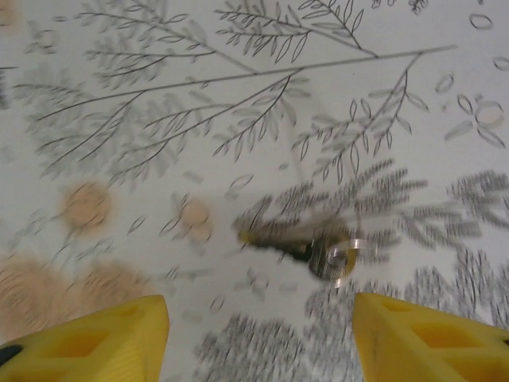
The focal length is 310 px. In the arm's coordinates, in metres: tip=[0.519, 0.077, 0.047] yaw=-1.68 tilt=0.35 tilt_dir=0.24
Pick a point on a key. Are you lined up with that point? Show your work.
Key: at (306, 251)
Going straight down, the gripper lands at: (268, 275)
Error right in the image: about 0.015 m
Error up in the image: about 0.010 m
Image right, in the arm's axes = (cos(yaw), sin(yaw)) = (cos(-1.68), sin(-1.68)) = (-0.109, -0.994)
Image up, in the arm's axes = (-sin(yaw), cos(yaw)) = (0.994, -0.109)
Move = error right * image right + error up * image up = 0.015 * (-0.109, -0.994) + 0.010 * (0.994, -0.109) = (0.008, -0.016) m
New position = tip + move = (0.519, 0.077) + (0.008, -0.016) = (0.527, 0.061) m
Length of the move = sqrt(0.008^2 + (-0.016)^2) = 0.018 m
Lined up (within 0.02 m)? 0.018 < 0.02, so yes
